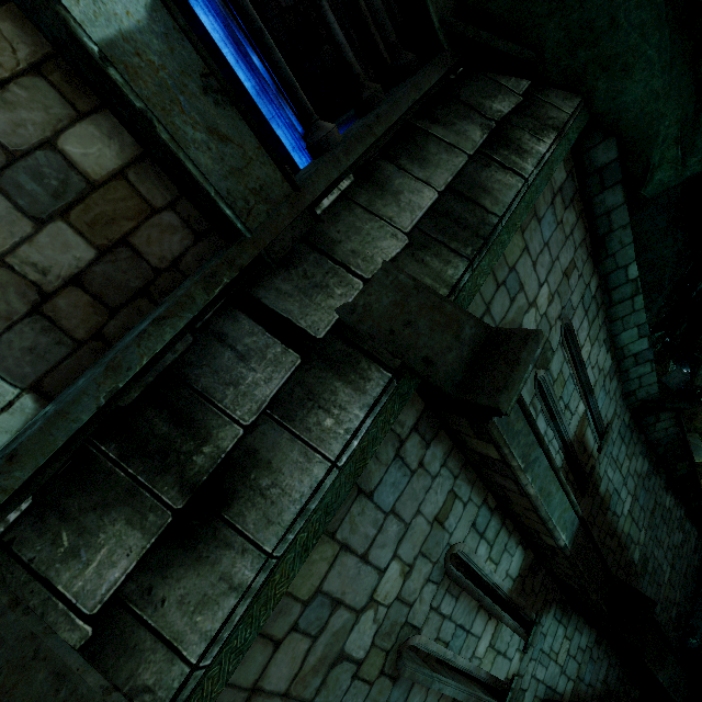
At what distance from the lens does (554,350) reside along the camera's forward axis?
15.7 ft

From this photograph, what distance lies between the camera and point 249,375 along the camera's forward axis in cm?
244

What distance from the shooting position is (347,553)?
9.13ft

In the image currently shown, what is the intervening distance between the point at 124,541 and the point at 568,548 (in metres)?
4.68

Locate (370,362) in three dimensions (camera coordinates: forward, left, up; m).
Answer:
(2.59, -0.14, -0.09)

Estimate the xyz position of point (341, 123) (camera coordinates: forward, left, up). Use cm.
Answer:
(533, 14, 346)

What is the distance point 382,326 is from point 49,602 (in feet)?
8.33

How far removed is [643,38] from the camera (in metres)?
3.53

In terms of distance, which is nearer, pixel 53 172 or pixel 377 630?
pixel 53 172

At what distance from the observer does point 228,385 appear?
2.40 m

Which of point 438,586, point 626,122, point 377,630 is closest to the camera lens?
point 377,630

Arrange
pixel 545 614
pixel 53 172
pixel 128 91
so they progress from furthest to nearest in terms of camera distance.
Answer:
pixel 545 614 → pixel 53 172 → pixel 128 91

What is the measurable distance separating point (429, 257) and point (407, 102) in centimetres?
172

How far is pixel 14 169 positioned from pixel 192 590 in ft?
8.94

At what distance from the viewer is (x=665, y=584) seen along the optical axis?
8914 millimetres

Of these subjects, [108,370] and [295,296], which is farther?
[295,296]

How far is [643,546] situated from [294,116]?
11.5 meters

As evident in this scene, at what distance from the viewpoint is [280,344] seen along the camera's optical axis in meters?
2.55

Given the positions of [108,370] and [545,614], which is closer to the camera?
[108,370]

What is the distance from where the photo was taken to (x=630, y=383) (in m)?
6.92

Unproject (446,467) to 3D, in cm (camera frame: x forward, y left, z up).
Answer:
(351, -96, -117)

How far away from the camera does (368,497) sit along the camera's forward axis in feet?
9.41

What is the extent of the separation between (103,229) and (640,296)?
288 inches
